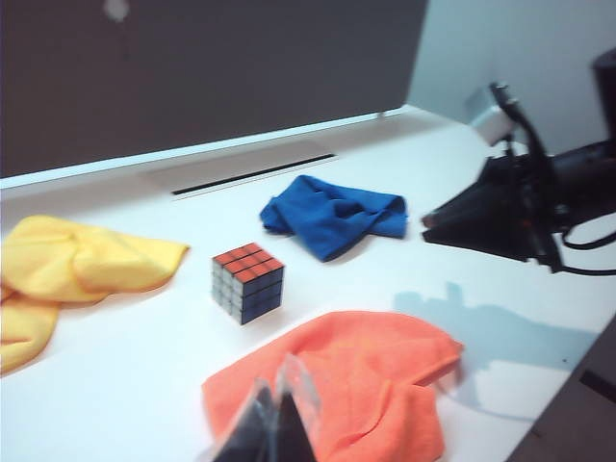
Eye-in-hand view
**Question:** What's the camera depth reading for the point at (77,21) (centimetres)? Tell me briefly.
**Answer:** Roughly 60.2 centimeters.

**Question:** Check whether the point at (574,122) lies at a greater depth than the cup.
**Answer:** No cup in view, so I can't say.

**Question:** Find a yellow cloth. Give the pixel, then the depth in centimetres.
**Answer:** (68,274), 44.9 centimeters

